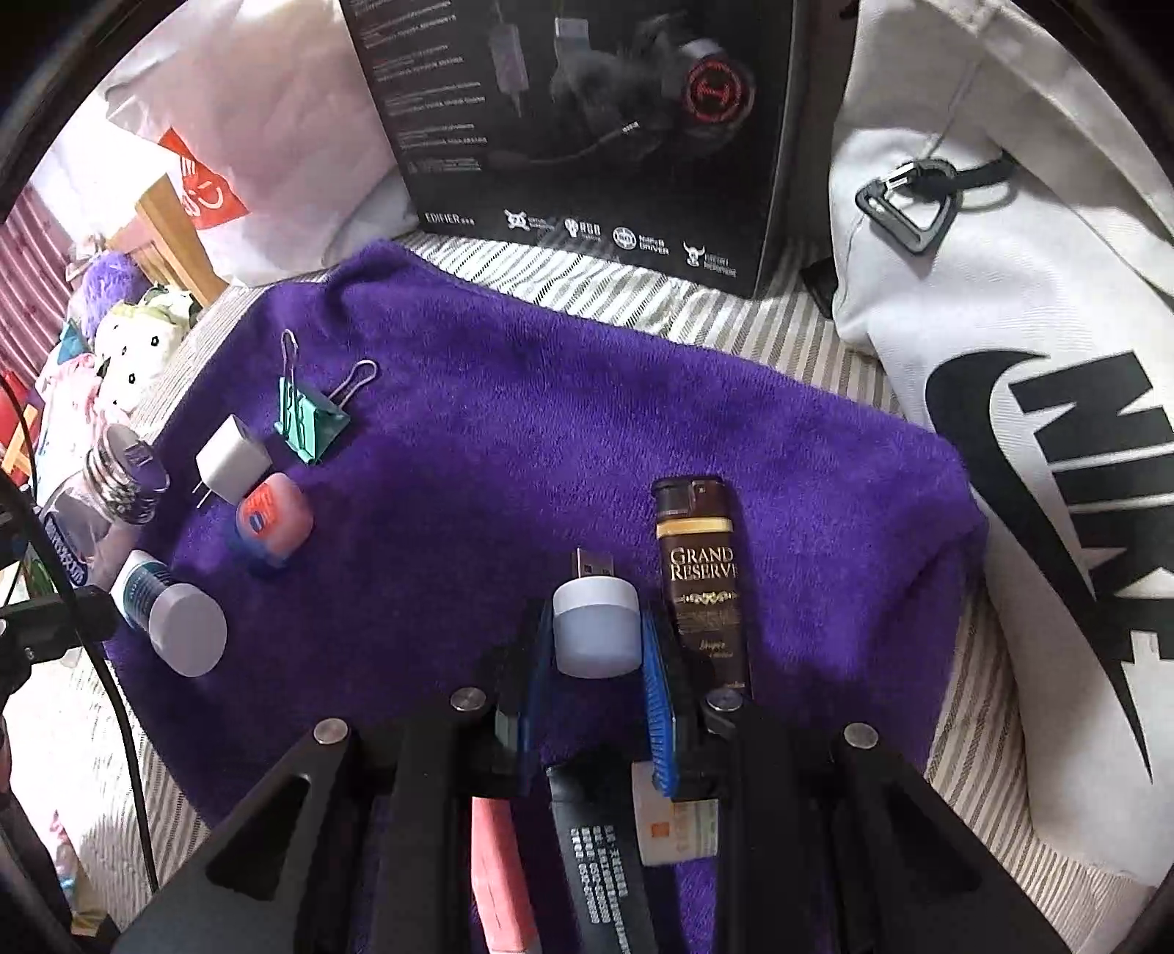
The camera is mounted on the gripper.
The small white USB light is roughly 22mm across.
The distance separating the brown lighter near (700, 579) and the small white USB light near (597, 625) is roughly 33mm.
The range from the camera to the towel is 158mm.
